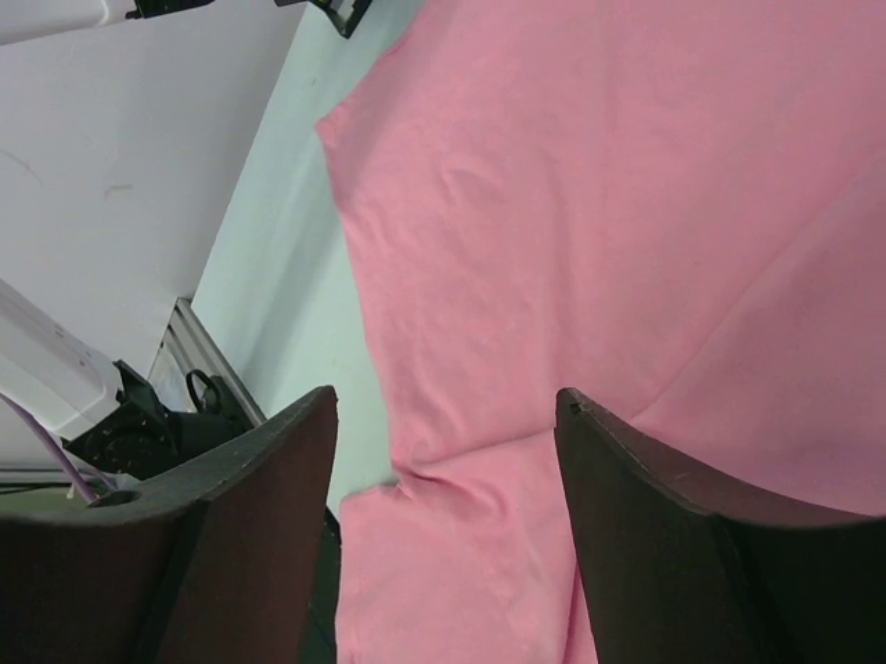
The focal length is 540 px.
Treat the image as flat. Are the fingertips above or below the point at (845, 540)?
above

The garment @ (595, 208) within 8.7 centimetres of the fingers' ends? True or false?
false

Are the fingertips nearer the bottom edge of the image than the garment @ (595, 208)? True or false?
true

